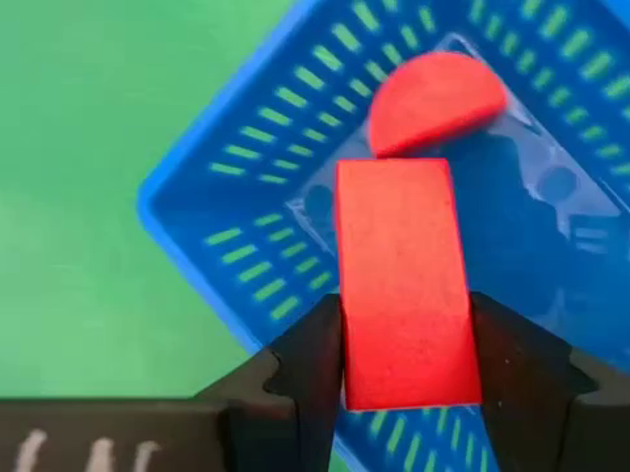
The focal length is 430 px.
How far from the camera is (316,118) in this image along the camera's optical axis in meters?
0.130

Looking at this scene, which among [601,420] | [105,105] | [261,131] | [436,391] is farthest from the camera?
[105,105]

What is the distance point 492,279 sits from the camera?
0.463 feet

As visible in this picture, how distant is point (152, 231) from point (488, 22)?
11.4cm

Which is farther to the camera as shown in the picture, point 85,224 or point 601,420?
point 85,224

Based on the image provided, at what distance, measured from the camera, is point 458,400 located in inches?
3.46

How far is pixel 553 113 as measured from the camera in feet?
0.402

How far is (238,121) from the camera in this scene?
0.364 ft

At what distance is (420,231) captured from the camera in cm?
10.2

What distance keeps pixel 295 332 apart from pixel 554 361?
45 mm

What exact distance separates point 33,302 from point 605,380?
0.801 ft

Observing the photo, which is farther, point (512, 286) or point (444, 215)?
point (512, 286)

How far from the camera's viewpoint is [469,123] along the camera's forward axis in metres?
0.115

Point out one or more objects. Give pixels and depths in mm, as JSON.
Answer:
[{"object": "blue tray", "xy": [198, 196], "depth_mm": 125}, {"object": "red bar block", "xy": [402, 264], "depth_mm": 99}]

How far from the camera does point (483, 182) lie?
13.7 centimetres

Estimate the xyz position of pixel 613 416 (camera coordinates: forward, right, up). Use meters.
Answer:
(0.046, 0.035, -0.021)

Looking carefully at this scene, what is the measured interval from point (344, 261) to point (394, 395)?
0.032m

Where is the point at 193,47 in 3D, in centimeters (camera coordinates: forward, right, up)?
(16.8, -4.6, 7.3)
